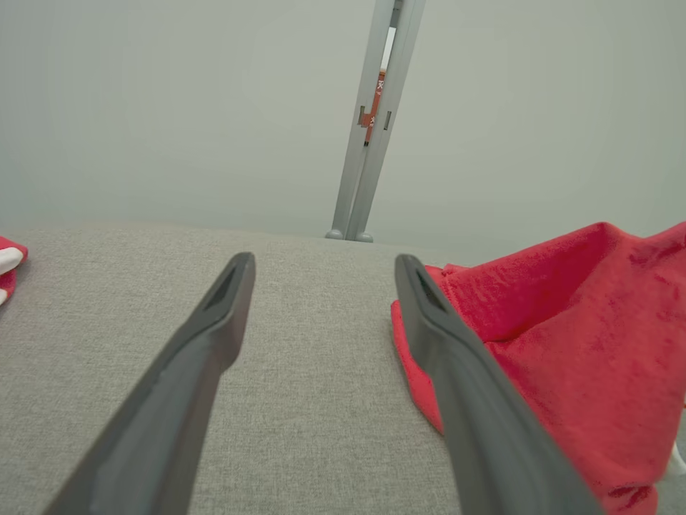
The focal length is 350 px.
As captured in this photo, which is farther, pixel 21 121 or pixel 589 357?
pixel 21 121

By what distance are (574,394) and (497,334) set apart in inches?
2.77

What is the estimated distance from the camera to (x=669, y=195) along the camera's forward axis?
0.888 meters

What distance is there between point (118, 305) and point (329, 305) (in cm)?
17.7

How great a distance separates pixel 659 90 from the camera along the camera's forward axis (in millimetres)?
736

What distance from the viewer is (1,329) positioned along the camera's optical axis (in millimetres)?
225

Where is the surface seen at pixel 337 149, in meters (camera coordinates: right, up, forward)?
(-0.011, 0.210, 0.677)

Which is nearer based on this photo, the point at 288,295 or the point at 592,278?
the point at 592,278

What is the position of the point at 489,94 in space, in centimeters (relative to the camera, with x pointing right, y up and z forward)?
(27.8, 31.0, 67.5)

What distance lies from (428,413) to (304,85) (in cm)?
56.3

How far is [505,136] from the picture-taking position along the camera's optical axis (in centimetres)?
72.7

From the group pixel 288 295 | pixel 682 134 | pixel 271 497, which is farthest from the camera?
pixel 682 134

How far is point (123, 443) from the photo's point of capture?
0.052 meters

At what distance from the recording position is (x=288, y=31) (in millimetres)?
556

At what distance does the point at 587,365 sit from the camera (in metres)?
0.196

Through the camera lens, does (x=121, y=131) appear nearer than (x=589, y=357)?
No

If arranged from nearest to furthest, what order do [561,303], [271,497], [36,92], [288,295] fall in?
[271,497] < [561,303] < [288,295] < [36,92]

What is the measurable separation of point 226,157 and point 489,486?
67.6cm

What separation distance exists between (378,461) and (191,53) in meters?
0.629

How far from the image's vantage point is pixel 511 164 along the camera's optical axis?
763mm

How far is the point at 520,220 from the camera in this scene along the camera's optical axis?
2.774 ft

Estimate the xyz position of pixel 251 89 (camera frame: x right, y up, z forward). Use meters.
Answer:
(-0.160, 0.295, 0.592)

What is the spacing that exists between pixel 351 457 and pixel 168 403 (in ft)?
0.587
